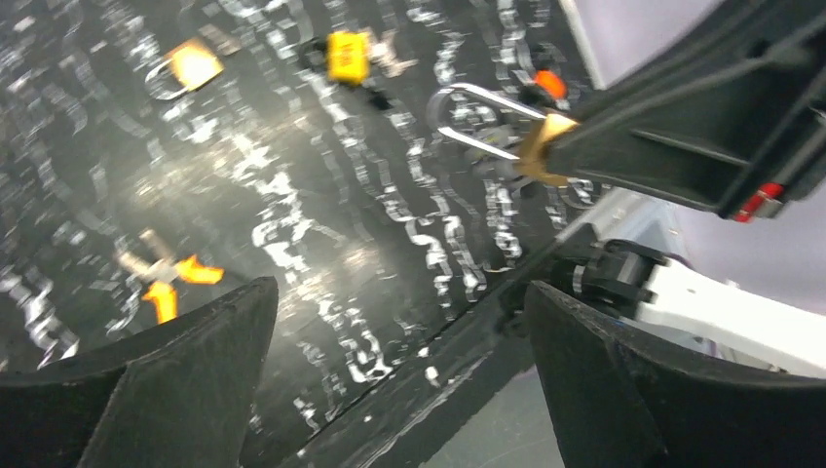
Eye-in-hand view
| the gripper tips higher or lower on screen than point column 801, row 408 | higher |
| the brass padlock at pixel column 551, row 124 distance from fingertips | 97mm |
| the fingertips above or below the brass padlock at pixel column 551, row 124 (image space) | below |
